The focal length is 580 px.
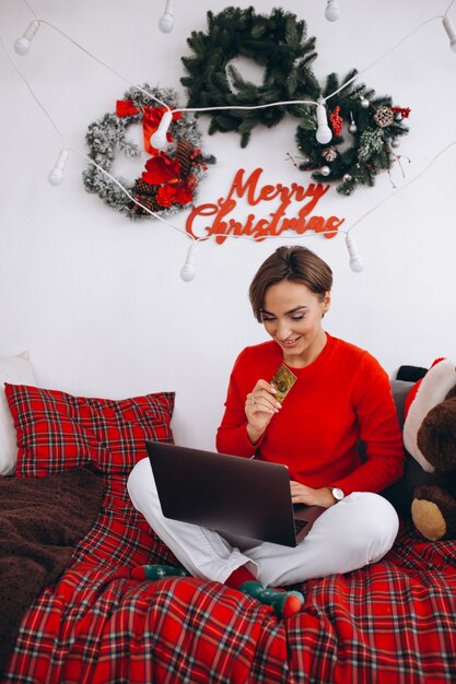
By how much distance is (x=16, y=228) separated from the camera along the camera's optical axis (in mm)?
2496

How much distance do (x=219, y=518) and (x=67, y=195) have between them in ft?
5.40

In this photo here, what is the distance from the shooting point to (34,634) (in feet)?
3.99

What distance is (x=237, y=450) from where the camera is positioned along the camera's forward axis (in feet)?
5.65

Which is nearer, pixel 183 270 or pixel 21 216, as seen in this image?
pixel 183 270

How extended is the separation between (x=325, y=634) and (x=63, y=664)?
0.54 meters

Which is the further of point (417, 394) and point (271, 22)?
point (271, 22)

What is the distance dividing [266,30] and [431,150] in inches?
30.9

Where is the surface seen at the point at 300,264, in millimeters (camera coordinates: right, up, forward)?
(202, 216, 1614)

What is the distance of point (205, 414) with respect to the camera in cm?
240

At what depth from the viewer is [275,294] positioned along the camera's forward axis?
160 cm

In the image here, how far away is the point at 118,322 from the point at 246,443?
100 centimetres

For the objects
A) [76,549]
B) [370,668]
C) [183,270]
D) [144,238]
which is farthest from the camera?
[144,238]

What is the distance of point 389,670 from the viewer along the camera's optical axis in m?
1.11

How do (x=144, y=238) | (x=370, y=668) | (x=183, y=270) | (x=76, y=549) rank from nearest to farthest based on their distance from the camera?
(x=370, y=668) → (x=76, y=549) → (x=183, y=270) → (x=144, y=238)

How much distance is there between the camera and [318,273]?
1622 millimetres

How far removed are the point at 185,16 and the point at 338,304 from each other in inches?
52.3

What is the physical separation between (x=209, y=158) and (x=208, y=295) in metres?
0.55

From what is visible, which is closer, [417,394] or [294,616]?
[294,616]

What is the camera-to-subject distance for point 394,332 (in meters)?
2.24

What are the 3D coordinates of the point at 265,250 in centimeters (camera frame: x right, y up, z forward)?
(15, 37, 232)

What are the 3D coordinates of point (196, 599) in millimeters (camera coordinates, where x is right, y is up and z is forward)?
(-67, -547, 1224)

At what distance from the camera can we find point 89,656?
119 cm
